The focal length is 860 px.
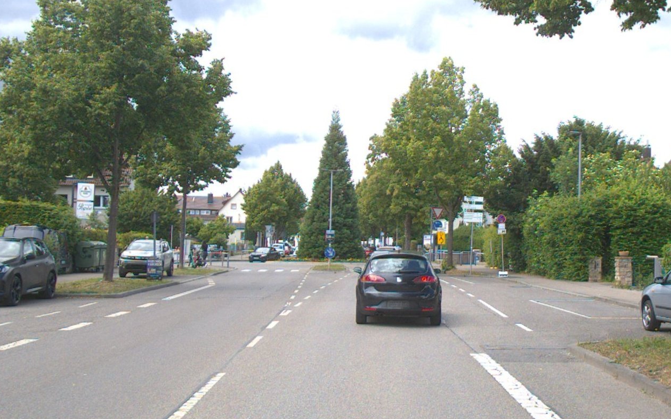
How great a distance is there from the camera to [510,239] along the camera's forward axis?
4759cm

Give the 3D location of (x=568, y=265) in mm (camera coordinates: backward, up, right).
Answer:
(-36279, -2265, 9944)

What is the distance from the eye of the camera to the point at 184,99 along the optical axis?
30361 mm

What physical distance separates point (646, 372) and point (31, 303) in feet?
57.9

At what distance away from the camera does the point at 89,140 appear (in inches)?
1154

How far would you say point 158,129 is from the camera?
101 ft

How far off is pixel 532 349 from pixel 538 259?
92.6 ft

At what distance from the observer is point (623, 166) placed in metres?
43.3

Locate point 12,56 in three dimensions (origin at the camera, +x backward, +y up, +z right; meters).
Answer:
(-29.87, 4.92, -10.89)

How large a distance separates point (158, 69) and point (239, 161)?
1878cm

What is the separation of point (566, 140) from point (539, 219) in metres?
3.81

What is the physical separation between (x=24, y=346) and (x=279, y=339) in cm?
390

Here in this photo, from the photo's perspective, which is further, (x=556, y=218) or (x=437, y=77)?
(x=437, y=77)

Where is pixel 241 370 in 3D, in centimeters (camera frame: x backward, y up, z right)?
(-1085, -194, -118)

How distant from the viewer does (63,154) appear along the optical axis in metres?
28.2

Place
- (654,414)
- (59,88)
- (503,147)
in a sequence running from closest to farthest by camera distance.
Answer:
(654,414) → (59,88) → (503,147)

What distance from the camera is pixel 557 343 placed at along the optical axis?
13703mm

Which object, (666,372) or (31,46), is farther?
(31,46)

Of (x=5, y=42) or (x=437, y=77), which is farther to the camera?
(x=437, y=77)

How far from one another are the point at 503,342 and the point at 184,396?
21.8ft

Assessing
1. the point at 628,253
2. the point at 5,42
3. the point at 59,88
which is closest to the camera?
the point at 59,88

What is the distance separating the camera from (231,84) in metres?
31.7

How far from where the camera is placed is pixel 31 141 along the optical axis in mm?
27776
